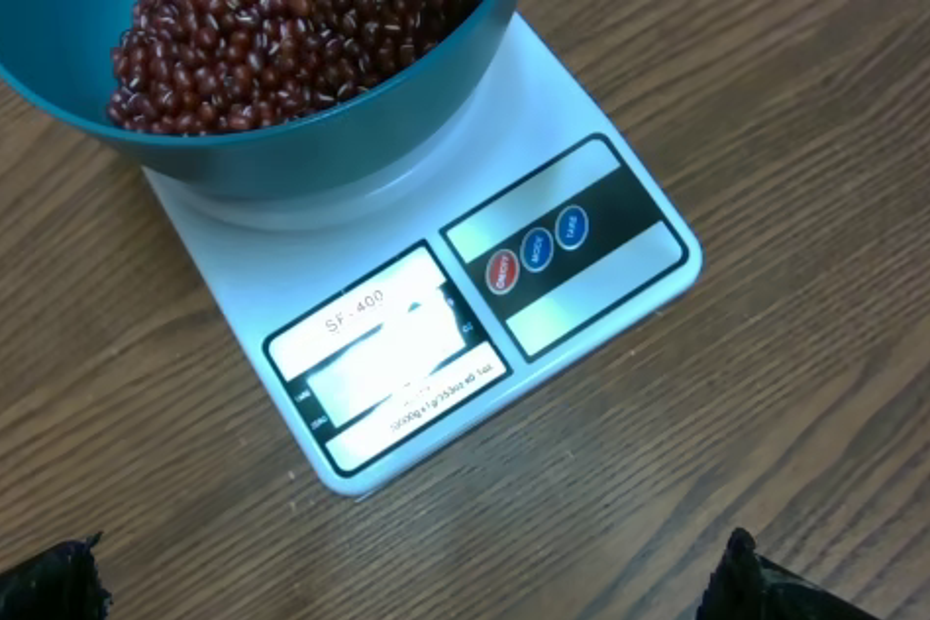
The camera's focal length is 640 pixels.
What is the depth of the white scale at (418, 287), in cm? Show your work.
True size ~ 15.2 cm
Edge pixels: (239, 344), (611, 121)
Apparent size = sqrt((611 - 239)**2 + (344 - 121)**2) = 434 px
Distance = focal length * true size / apparent size = 640 * 15.2 / 434 = 22.4 cm
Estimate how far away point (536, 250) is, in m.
0.218
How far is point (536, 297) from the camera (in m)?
0.215
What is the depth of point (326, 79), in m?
0.203
